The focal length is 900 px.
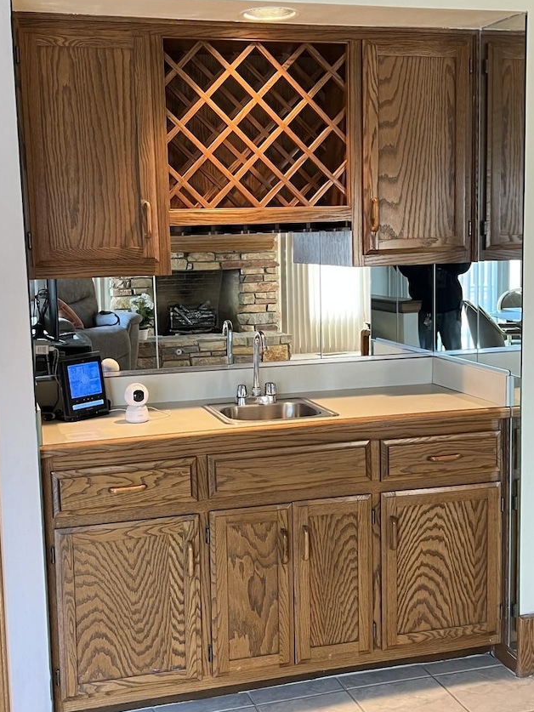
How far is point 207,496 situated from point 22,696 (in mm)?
824

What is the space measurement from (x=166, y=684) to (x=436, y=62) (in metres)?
2.32

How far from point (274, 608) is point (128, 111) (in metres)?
1.71

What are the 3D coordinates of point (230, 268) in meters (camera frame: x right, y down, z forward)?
(-0.14, -0.33, 3.40)

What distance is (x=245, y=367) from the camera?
3484 mm

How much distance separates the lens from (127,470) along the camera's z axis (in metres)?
2.83

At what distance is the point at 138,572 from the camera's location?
2882mm

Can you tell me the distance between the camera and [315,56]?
315cm

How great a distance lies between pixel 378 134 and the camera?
3.18m

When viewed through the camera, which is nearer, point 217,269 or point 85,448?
point 85,448

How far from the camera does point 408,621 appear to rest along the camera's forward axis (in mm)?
3162

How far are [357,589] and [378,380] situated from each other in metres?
0.91

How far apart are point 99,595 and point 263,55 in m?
1.90

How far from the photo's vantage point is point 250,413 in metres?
3.38

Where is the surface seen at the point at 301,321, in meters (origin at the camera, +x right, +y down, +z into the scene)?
(0.13, -0.13, 3.51)

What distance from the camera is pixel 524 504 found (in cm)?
320

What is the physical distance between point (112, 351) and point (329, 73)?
1.27m

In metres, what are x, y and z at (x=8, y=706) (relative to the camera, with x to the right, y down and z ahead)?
(-0.80, 1.08, 2.79)

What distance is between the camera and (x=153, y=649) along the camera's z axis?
2.92 metres
